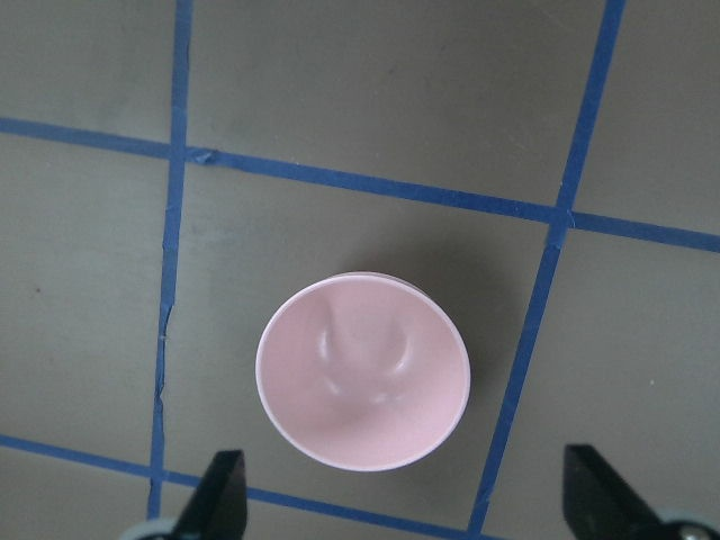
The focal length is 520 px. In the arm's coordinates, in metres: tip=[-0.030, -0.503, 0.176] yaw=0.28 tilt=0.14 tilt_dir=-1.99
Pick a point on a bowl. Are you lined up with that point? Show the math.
Bowl: at (363, 366)
Spot straight below the gripper: (408, 310)
Offset right in the image: about -0.029 m
Offset up in the image: about -0.043 m
Image right, in the arm's axes = (cos(yaw), sin(yaw)) = (cos(0.28), sin(0.28)) = (0.961, 0.276)
Image up, in the arm's axes = (-sin(yaw), cos(yaw)) = (-0.276, 0.961)
Move = offset right * image right + offset up * image up = -0.029 * (0.961, 0.276) + (-0.043) * (-0.276, 0.961) = (-0.016, -0.049) m
New position = tip + move = (-0.030, -0.503) + (-0.016, -0.049) = (-0.046, -0.552) m
Distance to move = sqrt((-0.016)^2 + (-0.049)^2) = 0.052 m
Lined up (within 0.02 m)? 0.052 >= 0.02, so no
